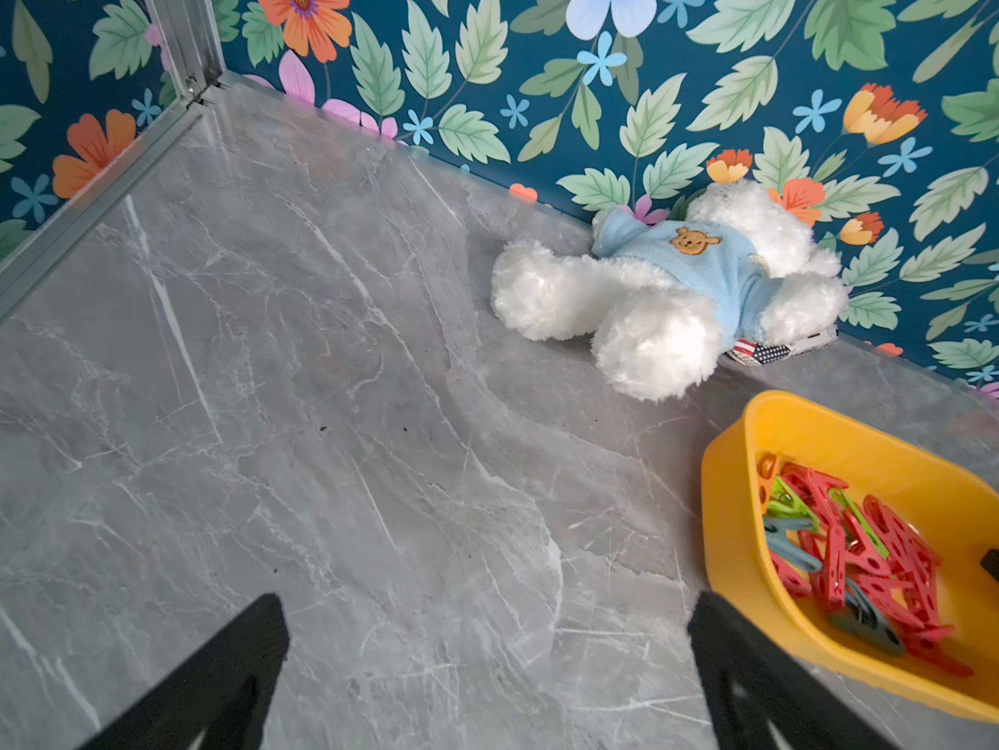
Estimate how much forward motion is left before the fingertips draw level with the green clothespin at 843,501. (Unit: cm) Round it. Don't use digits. Twenty-one centimetres.
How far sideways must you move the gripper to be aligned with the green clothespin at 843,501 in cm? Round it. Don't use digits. Right: thirty centimetres.
